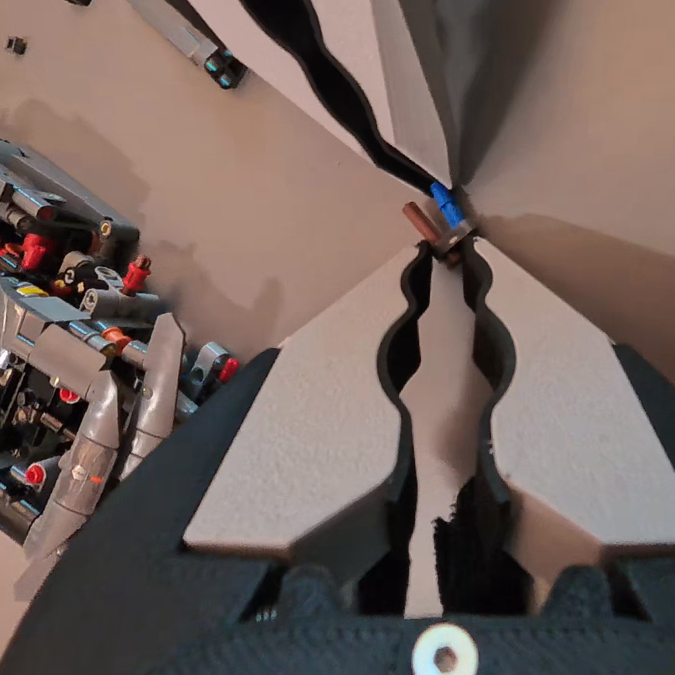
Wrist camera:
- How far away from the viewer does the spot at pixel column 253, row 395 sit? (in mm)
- 90 mm
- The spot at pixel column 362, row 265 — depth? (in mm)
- 170 mm
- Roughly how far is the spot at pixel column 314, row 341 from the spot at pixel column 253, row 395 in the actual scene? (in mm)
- 16 mm
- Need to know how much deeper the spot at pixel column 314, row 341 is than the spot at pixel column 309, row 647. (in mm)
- 46 mm
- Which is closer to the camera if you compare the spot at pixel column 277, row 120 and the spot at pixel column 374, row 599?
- the spot at pixel column 374, row 599
